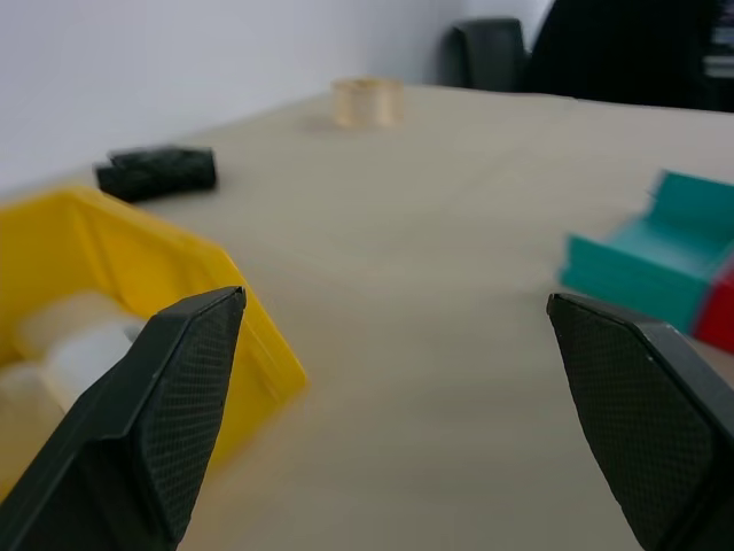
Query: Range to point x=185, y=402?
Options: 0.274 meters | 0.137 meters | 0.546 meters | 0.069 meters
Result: 0.069 meters
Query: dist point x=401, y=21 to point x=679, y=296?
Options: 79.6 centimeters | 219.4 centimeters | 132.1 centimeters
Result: 79.6 centimeters
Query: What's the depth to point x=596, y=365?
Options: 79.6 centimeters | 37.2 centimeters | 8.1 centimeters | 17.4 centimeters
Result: 8.1 centimeters
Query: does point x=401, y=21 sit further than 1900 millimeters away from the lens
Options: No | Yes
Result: No
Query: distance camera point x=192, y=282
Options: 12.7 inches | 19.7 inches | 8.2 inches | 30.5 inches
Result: 8.2 inches
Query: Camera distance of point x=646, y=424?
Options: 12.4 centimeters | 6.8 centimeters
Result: 6.8 centimeters
